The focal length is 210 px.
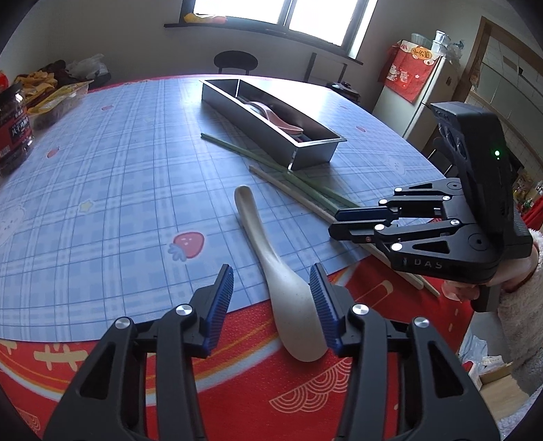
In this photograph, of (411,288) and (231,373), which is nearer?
(231,373)

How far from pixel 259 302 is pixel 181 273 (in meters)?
0.058

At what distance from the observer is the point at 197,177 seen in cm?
20.4

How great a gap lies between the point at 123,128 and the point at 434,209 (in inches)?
15.74

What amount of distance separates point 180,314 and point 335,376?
0.111 metres

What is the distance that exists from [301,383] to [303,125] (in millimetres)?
317

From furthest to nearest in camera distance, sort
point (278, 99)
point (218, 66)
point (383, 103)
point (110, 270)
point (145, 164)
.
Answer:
point (383, 103) > point (218, 66) > point (278, 99) > point (145, 164) > point (110, 270)

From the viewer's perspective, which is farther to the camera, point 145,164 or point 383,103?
point 383,103

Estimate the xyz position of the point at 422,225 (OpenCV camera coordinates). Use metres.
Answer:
(0.109, 0.004, 0.125)

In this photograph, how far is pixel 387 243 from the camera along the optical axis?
0.139m

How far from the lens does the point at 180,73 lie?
961 millimetres

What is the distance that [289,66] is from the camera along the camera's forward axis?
1.235 metres

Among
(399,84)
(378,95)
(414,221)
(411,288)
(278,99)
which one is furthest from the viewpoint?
(378,95)

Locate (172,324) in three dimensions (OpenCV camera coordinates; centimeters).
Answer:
(-3.6, 3.8, 6.5)

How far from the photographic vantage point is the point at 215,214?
179 millimetres

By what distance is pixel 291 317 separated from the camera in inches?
4.92

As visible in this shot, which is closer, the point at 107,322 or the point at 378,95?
the point at 107,322

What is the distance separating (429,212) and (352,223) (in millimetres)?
76

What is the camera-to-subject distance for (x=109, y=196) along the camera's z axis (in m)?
0.162

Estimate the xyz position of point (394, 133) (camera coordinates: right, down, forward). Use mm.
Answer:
(375, -264, 528)

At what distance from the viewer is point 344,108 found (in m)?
0.537

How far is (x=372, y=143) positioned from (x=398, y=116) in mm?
1593

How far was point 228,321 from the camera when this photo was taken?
0.125m
